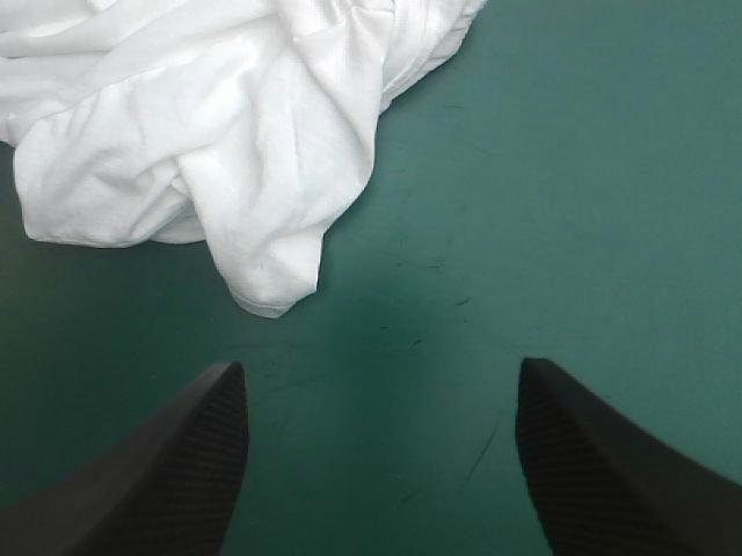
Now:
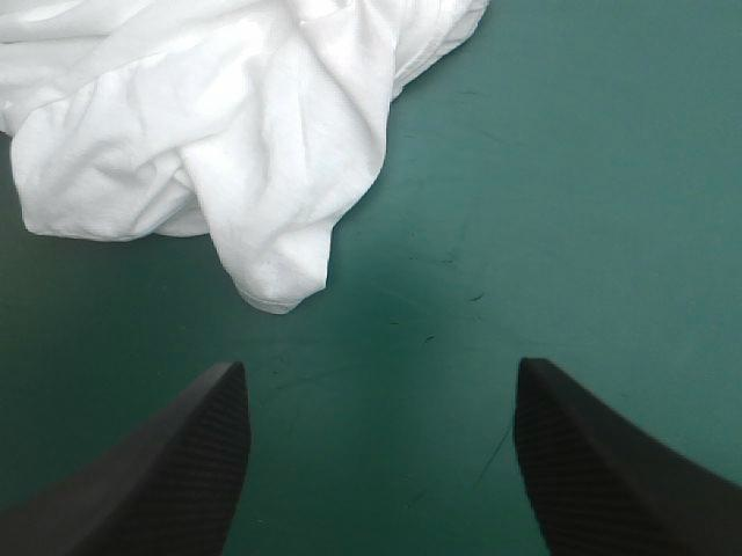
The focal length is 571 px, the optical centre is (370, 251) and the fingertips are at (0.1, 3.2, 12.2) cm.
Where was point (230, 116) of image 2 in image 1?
[225, 127]
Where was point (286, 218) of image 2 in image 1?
[279, 223]
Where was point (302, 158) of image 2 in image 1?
[294, 166]
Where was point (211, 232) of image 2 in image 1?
[206, 238]
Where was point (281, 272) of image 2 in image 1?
[274, 275]
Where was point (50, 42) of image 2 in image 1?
[54, 57]
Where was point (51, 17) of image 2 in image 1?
[56, 34]
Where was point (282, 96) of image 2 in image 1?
[275, 108]
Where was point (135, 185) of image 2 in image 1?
[133, 193]
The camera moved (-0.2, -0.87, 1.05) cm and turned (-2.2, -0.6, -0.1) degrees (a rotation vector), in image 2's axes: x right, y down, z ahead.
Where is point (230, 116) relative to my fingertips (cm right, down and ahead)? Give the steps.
In image 1: (225, 127)
Lens distortion: small
With the camera's turn undone = (225, 127) rotated by (2.2, 0.6, 0.1) degrees = (230, 104)
Disparity in y = 104 - 116 = -12 px
Pixels from centre = 104 - 251 = -147 px
Depth = (focal length * move down - pixels from centre * move ahead) / disparity = (571 * (-0.87) - (-147) * 1.05) / (-12) = (-496.77 - (-154.35)) / (-12) = -342.42 / (-12) = 28.5 cm
Right of the camera = (x - centre x) * depth / focal length = (230 - 370) * 28.5 / 571 = -7.0 cm
Down from the camera = (y - centre y) * depth / focal length = (116 - 251) * 28.5 / 571 = -6.7 cm
Offset = (right, down, depth) - fingertips = (-7.0, -6.7, 28.5) - (0.1, 3.2, 12.2) = (-7.1, -9.9, 16.3) cm
Is that point where the fingertips would close? no
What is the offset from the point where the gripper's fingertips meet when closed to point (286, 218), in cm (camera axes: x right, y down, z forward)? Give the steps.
In image 1: (279, 223)
Lens distortion: small
With the camera's turn undone = (279, 223) rotated by (2.2, 0.6, 0.1) degrees = (285, 201)
Disparity in y = 201 - 218 = -17 px
Pixels from centre = 201 - 251 = -50 px
Depth = (focal length * move down - pixels from centre * move ahead) / disparity = (571 * (-0.87) - (-50) * 1.05) / (-17) = (-496.77 - (-52.5)) / (-17) = -444.27 / (-17) = 26.1 cm
Right of the camera = (x - centre x) * depth / focal length = (286 - 370) * 26.1 / 571 = -3.8 cm
Down from the camera = (y - centre y) * depth / focal length = (218 - 251) * 26.1 / 571 = -1.5 cm
Offset = (right, down, depth) - fingertips = (-3.8, -1.5, 26.1) - (0.1, 3.2, 12.2) = (-3.9, -4.7, 13.9) cm
Is that point where the fingertips would close? no
